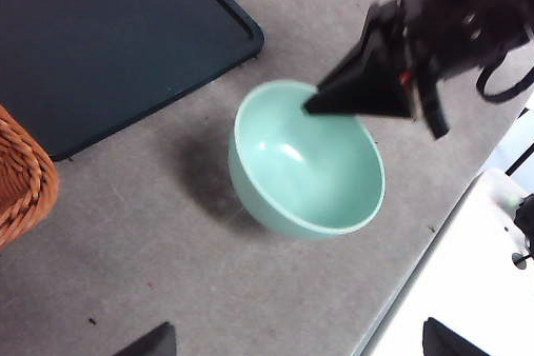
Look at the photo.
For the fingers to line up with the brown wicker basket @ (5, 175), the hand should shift eighteen centimetres to the left.
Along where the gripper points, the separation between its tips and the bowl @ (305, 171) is twenty-nine centimetres.
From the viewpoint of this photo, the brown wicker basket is twenty-nine centimetres away.
